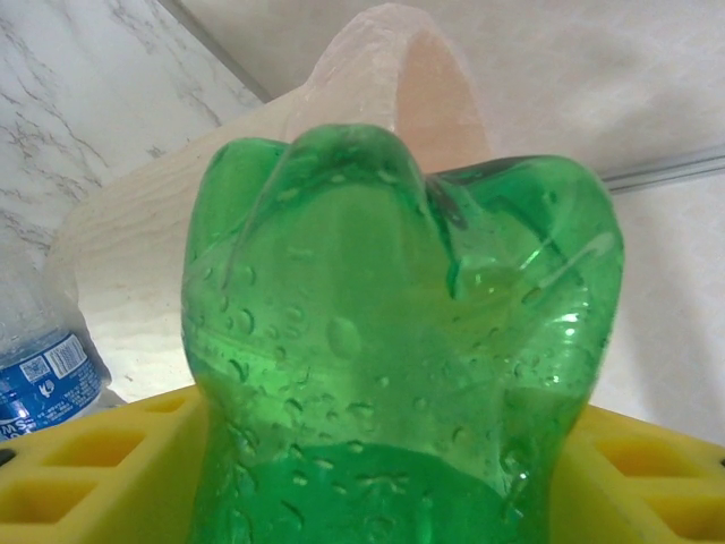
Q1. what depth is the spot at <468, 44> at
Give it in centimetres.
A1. 54.4

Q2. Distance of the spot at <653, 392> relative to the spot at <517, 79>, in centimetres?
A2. 50.7

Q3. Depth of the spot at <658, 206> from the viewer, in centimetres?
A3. 75.3

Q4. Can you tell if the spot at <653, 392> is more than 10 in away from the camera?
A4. yes

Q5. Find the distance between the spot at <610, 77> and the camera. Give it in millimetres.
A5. 579

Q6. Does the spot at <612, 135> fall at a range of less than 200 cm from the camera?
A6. yes

